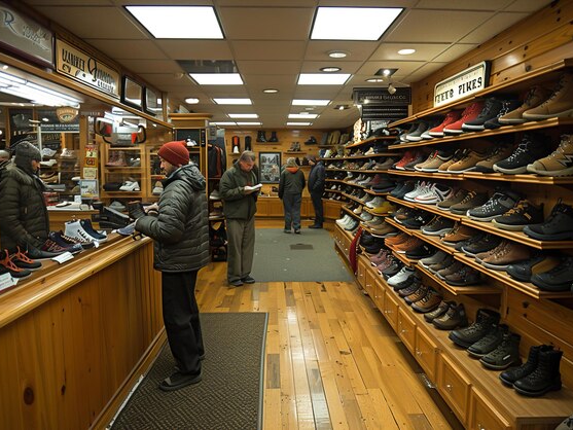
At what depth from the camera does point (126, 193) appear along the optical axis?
11.5 feet

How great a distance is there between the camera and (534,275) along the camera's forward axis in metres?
2.09

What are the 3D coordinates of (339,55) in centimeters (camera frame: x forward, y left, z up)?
(406, -52, 154)

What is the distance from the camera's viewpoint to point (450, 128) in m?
2.98

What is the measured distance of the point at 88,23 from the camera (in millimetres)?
3164

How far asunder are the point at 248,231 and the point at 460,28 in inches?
129

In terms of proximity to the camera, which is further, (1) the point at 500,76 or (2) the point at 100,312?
(1) the point at 500,76

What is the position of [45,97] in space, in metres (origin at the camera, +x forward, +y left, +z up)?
(2.22, 1.26, 0.62)

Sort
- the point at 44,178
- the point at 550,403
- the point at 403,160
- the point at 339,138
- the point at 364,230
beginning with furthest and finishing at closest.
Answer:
the point at 339,138 > the point at 364,230 > the point at 403,160 > the point at 44,178 > the point at 550,403

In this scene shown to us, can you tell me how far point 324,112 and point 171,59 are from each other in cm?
487

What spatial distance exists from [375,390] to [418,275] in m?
1.33

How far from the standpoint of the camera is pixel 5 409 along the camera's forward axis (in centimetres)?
167

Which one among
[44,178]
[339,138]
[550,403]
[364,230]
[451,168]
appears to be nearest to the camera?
[550,403]

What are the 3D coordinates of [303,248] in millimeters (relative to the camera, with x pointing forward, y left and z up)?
(7990, -333, -634)

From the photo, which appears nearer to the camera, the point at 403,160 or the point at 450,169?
the point at 450,169

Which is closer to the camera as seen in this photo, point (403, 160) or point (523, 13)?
point (523, 13)

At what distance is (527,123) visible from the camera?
212 centimetres

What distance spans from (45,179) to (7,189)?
0.44 metres

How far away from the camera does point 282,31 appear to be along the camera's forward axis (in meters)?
3.34

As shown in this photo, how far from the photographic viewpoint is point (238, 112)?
8741mm

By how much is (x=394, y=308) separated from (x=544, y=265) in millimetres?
1760

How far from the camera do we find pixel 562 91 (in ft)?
6.49

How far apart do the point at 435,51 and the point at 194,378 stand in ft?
11.3
